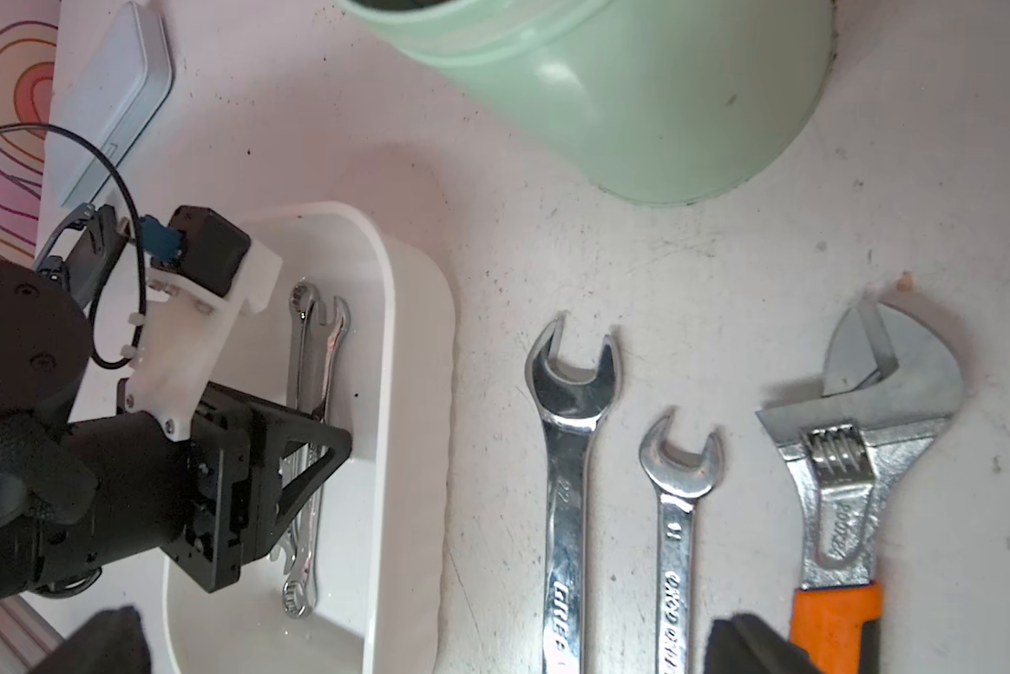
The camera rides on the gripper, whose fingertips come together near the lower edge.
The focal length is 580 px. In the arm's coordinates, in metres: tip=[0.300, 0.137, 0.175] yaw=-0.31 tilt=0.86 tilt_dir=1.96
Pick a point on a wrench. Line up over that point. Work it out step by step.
Wrench: at (682, 473)
Spot straight below the gripper: (695, 516)
Gap right in the picture: about -0.004 m
Gap up in the picture: about 0.015 m
Picture right, in the arm's axes = (cos(yaw), sin(yaw)) = (cos(-0.31), sin(-0.31)) = (0.952, -0.305)
Picture up, in the arm's axes = (-sin(yaw), cos(yaw)) = (0.305, 0.952)
Move = gap right * picture right + gap up * picture up = -0.004 * (0.952, -0.305) + 0.015 * (0.305, 0.952) = (0.001, 0.015) m
New position = tip + move = (0.300, 0.137) + (0.001, 0.015) = (0.301, 0.152) m
Distance to move = sqrt(0.001^2 + 0.015^2) = 0.015 m
Lined up before the move (within 0.02 m)? 0.015 < 0.02, so yes
